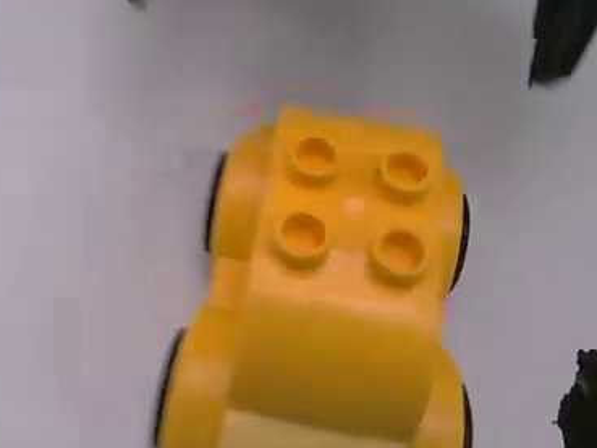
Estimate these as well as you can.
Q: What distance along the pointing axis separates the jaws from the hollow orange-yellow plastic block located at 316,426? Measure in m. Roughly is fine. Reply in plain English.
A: Moving straight along its axis, the tool tip reaches the level of the hollow orange-yellow plastic block located at 316,426 after 0.01 meters.
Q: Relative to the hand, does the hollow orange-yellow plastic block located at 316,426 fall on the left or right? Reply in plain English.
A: Horizontally, the hollow orange-yellow plastic block located at 316,426 is offset from the gripper to the right.
